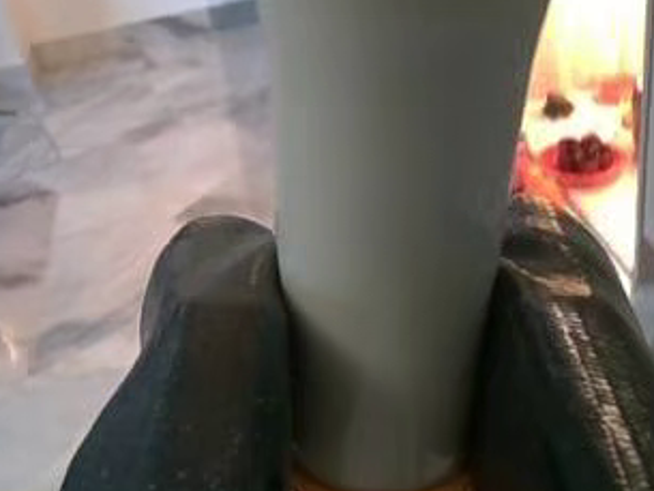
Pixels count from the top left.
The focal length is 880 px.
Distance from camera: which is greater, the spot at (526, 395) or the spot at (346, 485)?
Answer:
the spot at (346, 485)
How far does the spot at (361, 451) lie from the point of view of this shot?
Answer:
3.4 in
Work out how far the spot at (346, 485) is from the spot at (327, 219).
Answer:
1.3 in
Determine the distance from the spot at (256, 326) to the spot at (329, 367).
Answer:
0.5 in
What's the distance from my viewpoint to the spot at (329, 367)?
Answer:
3.3 in
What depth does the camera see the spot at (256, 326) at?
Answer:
2.8 in
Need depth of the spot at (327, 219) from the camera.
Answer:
2.9 in
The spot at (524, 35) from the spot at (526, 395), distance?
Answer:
1.1 in
